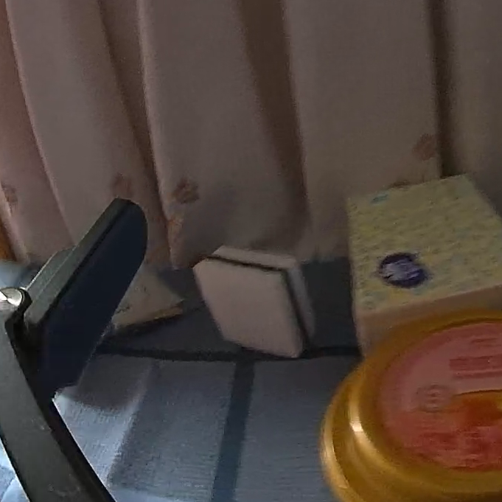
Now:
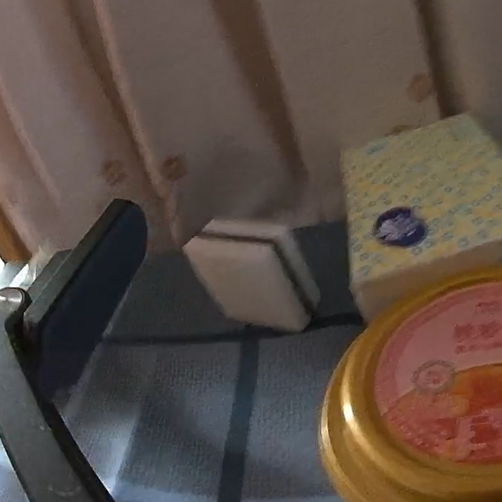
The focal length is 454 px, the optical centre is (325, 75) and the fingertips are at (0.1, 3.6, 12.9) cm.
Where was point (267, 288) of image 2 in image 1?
[270, 314]
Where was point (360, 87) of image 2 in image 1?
[372, 141]
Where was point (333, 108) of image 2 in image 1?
[344, 156]
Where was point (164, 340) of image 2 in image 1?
[159, 355]
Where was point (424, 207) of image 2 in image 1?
[426, 254]
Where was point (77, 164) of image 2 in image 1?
[88, 176]
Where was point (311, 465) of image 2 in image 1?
[302, 479]
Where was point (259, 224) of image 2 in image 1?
[269, 254]
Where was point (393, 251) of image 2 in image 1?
[395, 289]
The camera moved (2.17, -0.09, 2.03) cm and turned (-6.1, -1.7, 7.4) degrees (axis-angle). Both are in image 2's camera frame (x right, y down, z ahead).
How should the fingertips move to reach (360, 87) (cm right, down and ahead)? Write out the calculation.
In image 1: (372, 141)
Lens distortion: small
With the camera's turn undone = (372, 141) rotated by (6.1, 1.7, -7.4) degrees = (390, 85)
Parallax in x = 390 - 360 = 30 px
Pixels from centre = 390 - 325 = 65 px
Depth = (focal length * move right - pixels from centre * move ahead) / parallax = (454 * 2.17 - 65 * 2.03) / 30 = (985.18 - 131.95) / 30 = 853.23 / 30 = 28.4 cm
Right of the camera = (x - centre x) * depth / focal length = (360 - 325) * 28.4 / 454 = 2.2 cm
Down from the camera = (y - centre y) * depth / focal length = (87 - 75) * 28.4 / 454 = 0.8 cm
Offset = (right, down, depth) - fingertips = (2.2, 0.8, 28.4) - (0.1, 3.6, 12.9) = (2.1, -2.8, 15.5) cm
Between the fingers? no
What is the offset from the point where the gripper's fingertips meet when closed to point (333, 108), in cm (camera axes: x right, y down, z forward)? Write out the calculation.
In image 1: (344, 156)
Lens distortion: small
With the camera's turn undone = (344, 156) rotated by (6.1, 1.7, -7.4) degrees = (364, 103)
Parallax in x = 364 - 333 = 31 px
Pixels from centre = 364 - 325 = 39 px
Depth = (focal length * move right - pixels from centre * move ahead) / parallax = (454 * 2.17 - 39 * 2.03) / 31 = (985.18 - 79.17) / 31 = 906.01 / 31 = 29.2 cm
Right of the camera = (x - centre x) * depth / focal length = (333 - 325) * 29.2 / 454 = 0.5 cm
Down from the camera = (y - centre y) * depth / focal length = (108 - 75) * 29.2 / 454 = 2.1 cm
Offset = (right, down, depth) - fingertips = (0.5, 2.1, 29.2) - (0.1, 3.6, 12.9) = (0.4, -1.5, 16.3) cm
Between the fingers? no
